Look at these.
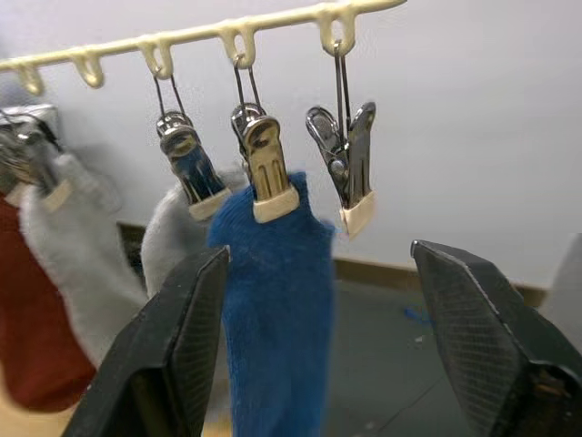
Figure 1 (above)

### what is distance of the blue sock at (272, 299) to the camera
179 millimeters

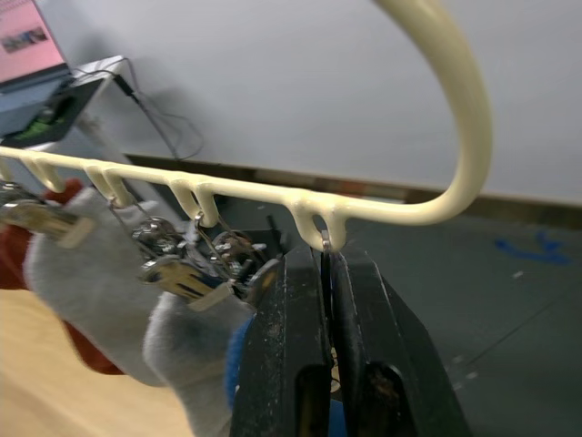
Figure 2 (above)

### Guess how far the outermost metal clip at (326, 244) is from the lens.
93 millimeters

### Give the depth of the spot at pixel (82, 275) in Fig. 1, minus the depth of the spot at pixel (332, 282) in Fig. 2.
140 millimeters

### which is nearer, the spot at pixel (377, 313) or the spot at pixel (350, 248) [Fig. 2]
the spot at pixel (377, 313)

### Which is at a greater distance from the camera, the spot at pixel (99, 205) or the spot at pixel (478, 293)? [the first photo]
the spot at pixel (99, 205)

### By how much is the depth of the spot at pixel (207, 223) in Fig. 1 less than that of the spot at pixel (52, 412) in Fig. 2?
176 millimeters

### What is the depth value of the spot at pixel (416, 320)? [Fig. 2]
68 millimeters

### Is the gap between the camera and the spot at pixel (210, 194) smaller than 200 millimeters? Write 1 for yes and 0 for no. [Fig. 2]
1

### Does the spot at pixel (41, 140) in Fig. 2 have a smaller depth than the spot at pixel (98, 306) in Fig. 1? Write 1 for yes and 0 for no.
0

